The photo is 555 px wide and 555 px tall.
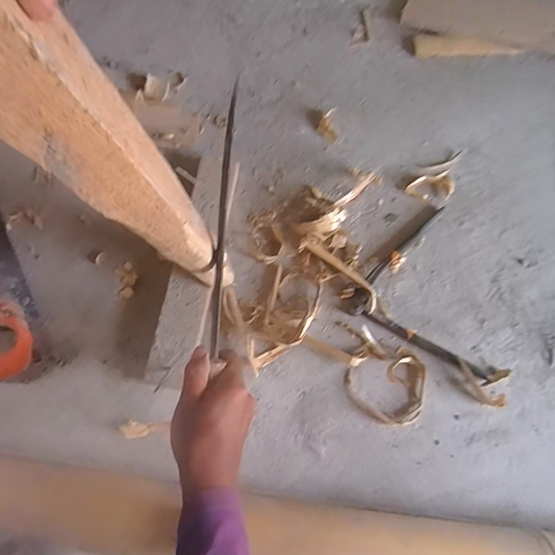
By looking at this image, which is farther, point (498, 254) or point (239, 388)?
point (498, 254)

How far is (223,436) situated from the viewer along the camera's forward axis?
1.261ft

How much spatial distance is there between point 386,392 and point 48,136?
483mm

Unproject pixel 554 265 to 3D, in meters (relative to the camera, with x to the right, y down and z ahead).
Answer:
(0.402, -0.017, 0.601)

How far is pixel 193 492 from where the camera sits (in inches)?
14.24

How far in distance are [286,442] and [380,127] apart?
1.614ft

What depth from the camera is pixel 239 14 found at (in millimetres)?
710

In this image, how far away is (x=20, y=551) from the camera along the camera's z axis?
46.2 centimetres

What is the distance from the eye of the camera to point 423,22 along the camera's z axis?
70.1 cm

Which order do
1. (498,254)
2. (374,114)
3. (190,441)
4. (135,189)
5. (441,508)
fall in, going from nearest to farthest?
(135,189) < (190,441) < (441,508) < (498,254) < (374,114)

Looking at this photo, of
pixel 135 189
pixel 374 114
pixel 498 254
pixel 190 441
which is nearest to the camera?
pixel 135 189

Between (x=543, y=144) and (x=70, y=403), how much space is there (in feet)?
2.59

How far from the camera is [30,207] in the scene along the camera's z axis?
23.83 inches

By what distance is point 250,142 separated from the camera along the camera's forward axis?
64.7 cm

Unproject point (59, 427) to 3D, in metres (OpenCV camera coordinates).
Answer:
(-0.273, 0.188, 0.519)

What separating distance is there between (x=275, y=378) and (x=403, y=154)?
397 mm

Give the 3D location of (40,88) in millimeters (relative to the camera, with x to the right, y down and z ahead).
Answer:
(-94, -75, 163)

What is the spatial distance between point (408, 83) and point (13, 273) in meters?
0.67

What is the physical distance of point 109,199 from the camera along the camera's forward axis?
25.6cm

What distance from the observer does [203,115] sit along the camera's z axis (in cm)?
65.7

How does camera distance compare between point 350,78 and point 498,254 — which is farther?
point 350,78

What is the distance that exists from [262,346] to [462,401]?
27.5 centimetres

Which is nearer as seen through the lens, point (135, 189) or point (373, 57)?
point (135, 189)
